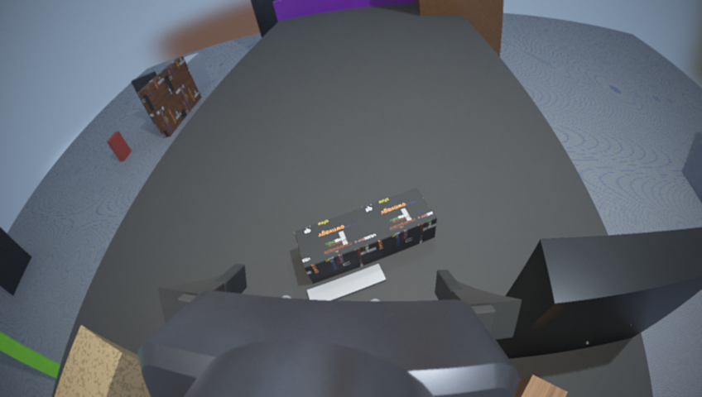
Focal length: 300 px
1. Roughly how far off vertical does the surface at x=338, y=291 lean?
roughly 89 degrees
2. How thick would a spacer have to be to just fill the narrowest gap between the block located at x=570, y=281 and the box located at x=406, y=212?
roughly 125 millimeters
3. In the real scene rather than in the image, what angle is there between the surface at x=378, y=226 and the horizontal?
roughly 0 degrees
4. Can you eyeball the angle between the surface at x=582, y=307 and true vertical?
roughly 0 degrees
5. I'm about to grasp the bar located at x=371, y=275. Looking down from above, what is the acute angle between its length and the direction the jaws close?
roughly 21 degrees
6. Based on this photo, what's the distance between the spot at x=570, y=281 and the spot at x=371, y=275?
roughly 231 millimeters
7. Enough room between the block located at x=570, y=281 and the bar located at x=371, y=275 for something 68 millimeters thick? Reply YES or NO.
YES
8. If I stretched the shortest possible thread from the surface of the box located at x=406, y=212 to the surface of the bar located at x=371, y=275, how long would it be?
roughly 7 millimeters
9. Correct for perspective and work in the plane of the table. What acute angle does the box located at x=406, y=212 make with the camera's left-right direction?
roughly 19 degrees
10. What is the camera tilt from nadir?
roughly 43 degrees
